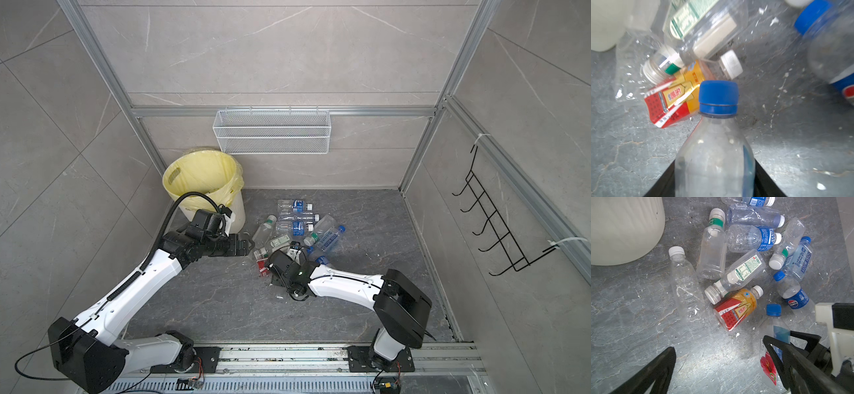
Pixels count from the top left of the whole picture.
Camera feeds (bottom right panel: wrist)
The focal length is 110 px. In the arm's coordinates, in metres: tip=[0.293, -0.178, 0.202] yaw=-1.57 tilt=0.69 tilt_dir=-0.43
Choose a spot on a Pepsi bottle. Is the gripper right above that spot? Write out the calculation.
Pepsi bottle: pixel (794, 295)
Spot straight below the gripper: (702, 324)
Error right in the picture ≈ 0.249 m
Error up in the picture ≈ 0.070 m
Picture right, in the arm's axes = (cos(yaw), sin(yaw)) = (cos(-1.57), sin(-1.57)) = (0.001, -1.000)
Picture up, in the arm's axes = (-sin(yaw), cos(yaw)) = (1.000, 0.001)
Move = error right × picture right + error up × picture up = 0.249 × (0.001, -1.000) + 0.070 × (1.000, 0.001) = (0.070, -0.249) m
Goal = tip + move = (0.293, -0.178) + (0.070, -0.249) = (0.363, -0.427) m
Length of the move = √(0.070² + (-0.249)²) = 0.259 m
Lined up (within 0.02 m)? 0.259 ≥ 0.02, so no
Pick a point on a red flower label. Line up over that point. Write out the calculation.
Red flower label: pixel (768, 364)
Spot straight below the gripper: (702, 324)
Error right in the picture ≈ 0.125 m
Error up in the picture ≈ -0.070 m
Picture right, in the arm's axes = (cos(yaw), sin(yaw)) = (cos(-1.57), sin(-1.57)) = (0.001, -1.000)
Picture up, in the arm's axes = (-sin(yaw), cos(yaw)) = (1.000, 0.001)
Move = error right × picture right + error up × picture up = 0.125 × (0.001, -1.000) + (-0.070) × (1.000, 0.001) = (-0.070, -0.125) m
Goal = tip + move = (0.293, -0.178) + (-0.070, -0.125) = (0.223, -0.303) m
Length of the move = √((-0.070)² + (-0.125)²) = 0.143 m
Lined up before moving (within 0.02 m)? 0.143 ≥ 0.02, so no
